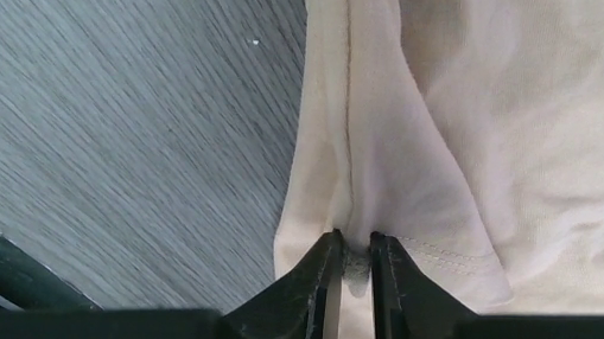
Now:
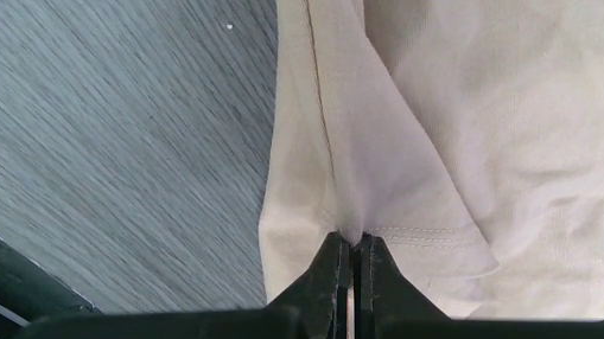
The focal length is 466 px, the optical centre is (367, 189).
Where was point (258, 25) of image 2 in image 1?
[285, 42]
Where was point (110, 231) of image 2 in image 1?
[124, 240]
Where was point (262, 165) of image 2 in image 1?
[282, 181]
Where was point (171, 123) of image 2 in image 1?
[190, 137]
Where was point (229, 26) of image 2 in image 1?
[255, 42]
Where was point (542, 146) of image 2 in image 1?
[570, 172]
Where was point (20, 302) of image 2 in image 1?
[31, 302]
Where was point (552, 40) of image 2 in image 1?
[590, 67]
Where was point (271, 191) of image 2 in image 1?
[289, 206]
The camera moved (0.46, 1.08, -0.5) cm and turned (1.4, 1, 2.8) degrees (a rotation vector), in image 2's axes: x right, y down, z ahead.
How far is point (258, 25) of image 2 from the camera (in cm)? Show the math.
Same point in image 1: (285, 42)
Lens distortion: small
Without the rotation = (285, 42) rotated by (-1.4, -1, -2.8) degrees = (270, 58)
Disparity in y = 58 - 25 = 33 px
Pixels from centre = 58 - 189 = -131 px
Depth = (focal length * move down - pixels from centre * move ahead) / disparity = (466 * 1.08 - (-131) * (-0.5)) / 33 = (503.28 - 65.5) / 33 = 437.78 / 33 = 13.3 cm
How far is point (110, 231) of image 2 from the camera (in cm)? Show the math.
Same point in image 1: (124, 240)
Lens distortion: small
Without the rotation = (124, 240) rotated by (-1.4, -1, -2.8) degrees = (116, 264)
Disparity in y = 264 - 231 = 33 px
Pixels from centre = 264 - 189 = 75 px
Depth = (focal length * move down - pixels from centre * move ahead) / disparity = (466 * 1.08 - 75 * (-0.5)) / 33 = (503.28 - (-37.5)) / 33 = 540.78 / 33 = 16.4 cm
